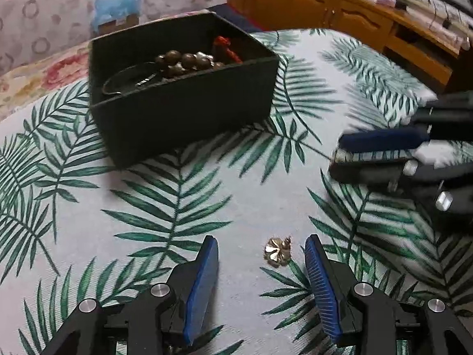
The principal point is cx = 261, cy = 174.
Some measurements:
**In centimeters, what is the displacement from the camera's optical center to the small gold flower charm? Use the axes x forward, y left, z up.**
13.5, -0.9, -4.0

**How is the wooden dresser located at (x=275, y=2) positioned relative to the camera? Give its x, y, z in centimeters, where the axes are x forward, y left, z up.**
143.9, -9.1, 122.2

